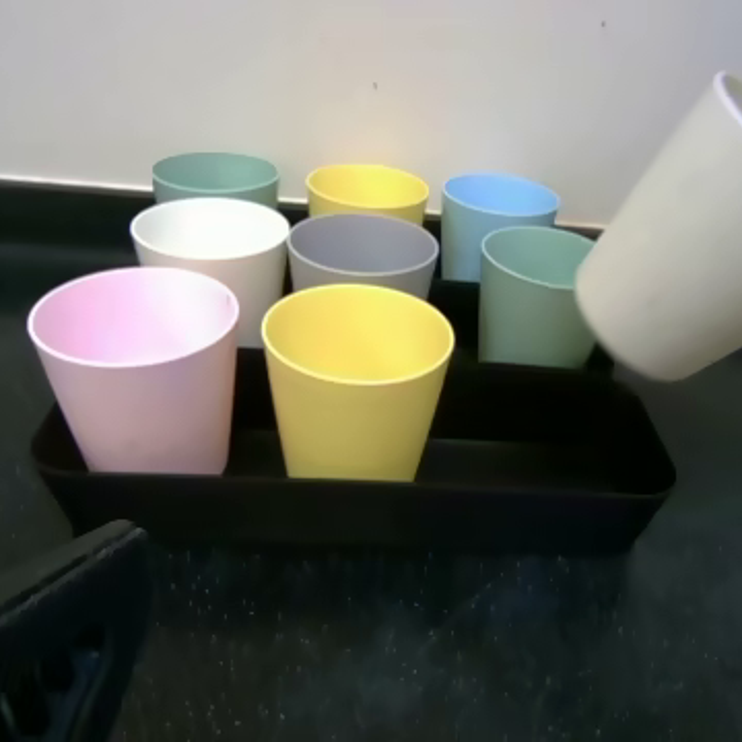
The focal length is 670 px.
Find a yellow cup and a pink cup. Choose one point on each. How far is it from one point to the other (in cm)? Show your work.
Yellow cup: pixel (359, 339), depth ≈ 29.1 cm
Pink cup: pixel (130, 330), depth ≈ 28.1 cm
Difference across the image ≈ 9.5 cm
Depth difference = 29.1 - 28.1 = 1.0 cm
Distance = √(difference across the image² + depth difference²) = √(9.5² + 1.0²) = 9.6 cm
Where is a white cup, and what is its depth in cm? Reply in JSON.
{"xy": [726, 250], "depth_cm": 17.7}
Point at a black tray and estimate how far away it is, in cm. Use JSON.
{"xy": [547, 466], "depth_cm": 34.1}
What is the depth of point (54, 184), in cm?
45.2
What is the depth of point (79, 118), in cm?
43.0
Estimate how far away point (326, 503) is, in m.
0.263
